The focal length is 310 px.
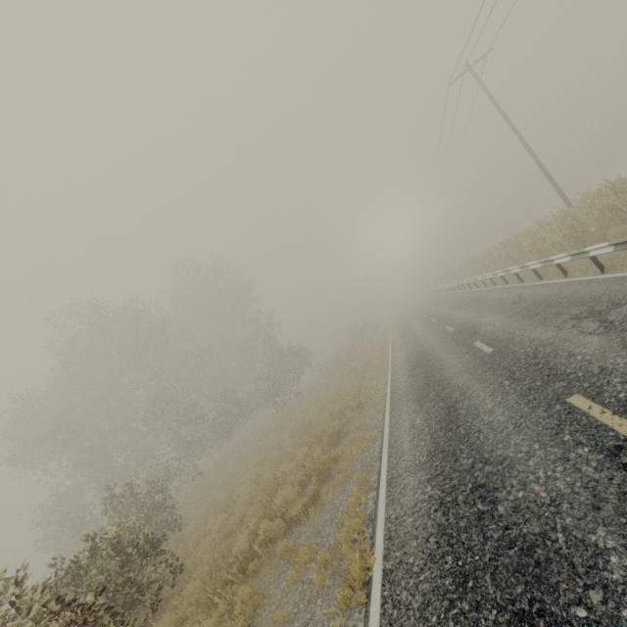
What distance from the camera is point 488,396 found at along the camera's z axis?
6547 millimetres

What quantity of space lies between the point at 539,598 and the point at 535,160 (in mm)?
23278

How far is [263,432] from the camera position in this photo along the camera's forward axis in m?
27.0

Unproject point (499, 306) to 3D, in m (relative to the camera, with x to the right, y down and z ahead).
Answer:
(7.68, -0.30, 12.98)

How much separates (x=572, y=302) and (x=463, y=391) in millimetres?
3927

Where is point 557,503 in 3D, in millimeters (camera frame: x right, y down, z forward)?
(2638, 2046, 3383)

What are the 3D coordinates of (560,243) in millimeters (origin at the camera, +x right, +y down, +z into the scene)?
(10603, -3002, 13438)

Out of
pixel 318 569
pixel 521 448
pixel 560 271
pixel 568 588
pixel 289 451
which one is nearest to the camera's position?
pixel 568 588

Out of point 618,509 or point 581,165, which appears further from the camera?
point 581,165

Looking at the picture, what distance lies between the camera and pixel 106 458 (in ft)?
74.7

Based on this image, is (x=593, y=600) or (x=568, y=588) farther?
(x=568, y=588)

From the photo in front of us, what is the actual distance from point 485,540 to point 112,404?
28328 mm

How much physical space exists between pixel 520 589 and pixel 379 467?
4597 millimetres

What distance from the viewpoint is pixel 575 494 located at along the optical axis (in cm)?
334

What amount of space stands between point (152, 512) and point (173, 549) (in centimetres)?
183

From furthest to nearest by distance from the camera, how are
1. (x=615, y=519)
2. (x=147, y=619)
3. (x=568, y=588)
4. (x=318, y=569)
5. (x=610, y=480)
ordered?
1. (x=147, y=619)
2. (x=318, y=569)
3. (x=610, y=480)
4. (x=615, y=519)
5. (x=568, y=588)

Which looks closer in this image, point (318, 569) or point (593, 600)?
point (593, 600)

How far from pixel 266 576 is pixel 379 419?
18.4 ft

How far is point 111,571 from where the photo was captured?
8.19m

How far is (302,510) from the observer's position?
307 inches

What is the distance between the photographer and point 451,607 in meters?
3.19

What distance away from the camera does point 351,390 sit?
17.9m
